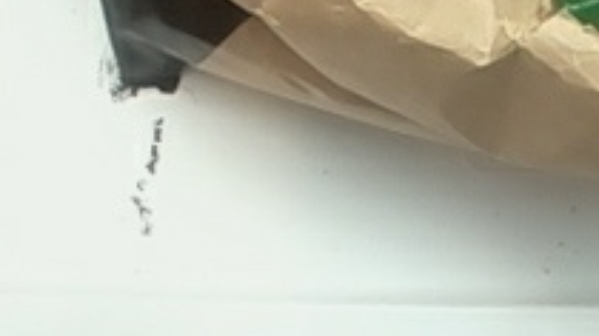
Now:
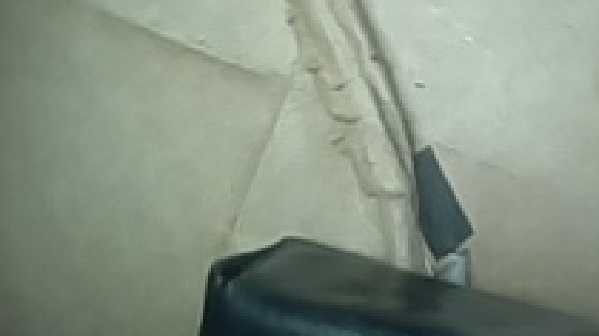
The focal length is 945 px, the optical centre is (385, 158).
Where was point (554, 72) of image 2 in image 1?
out of view
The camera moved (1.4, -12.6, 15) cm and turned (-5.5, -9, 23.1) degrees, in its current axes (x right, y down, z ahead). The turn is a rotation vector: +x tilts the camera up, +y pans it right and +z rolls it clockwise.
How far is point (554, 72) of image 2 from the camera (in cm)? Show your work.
In image 1: out of view, so can't triangulate
Estimated depth ≈ 12.5 cm
